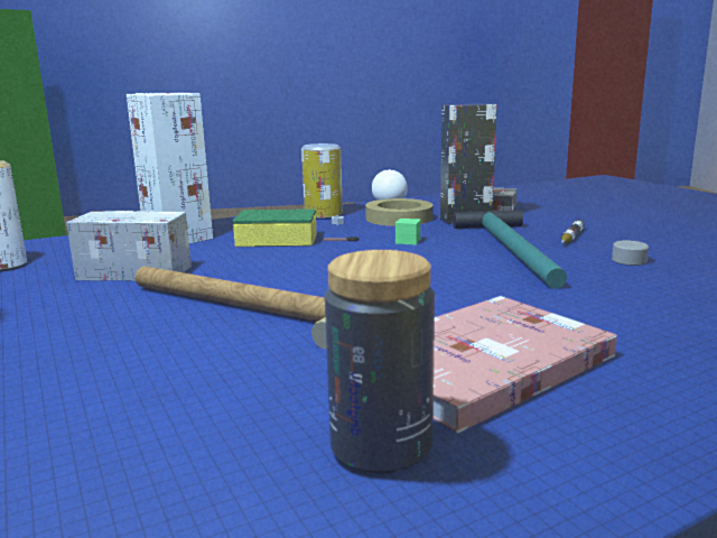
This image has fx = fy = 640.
Operator: how far away is the can located at (323, 179) from the camera in this shot
Robot: about 108.5 centimeters
Operator: The box located at (467, 158) vs the point at (216, 275): is the first one nearer the camera?
Robot: no
Operator: i need the depth for the ball located at (389, 185)
Robot: about 117.2 centimeters
Operator: is the camera less than 70 centimeters away from the point at (324, 513)
Robot: yes
Operator: How far is the hammer located at (513, 241) from where the picture was taken?
Robot: about 86.1 centimeters
Operator: Does the point at (315, 350) lie beyond 40 centimeters of the camera?
Robot: yes
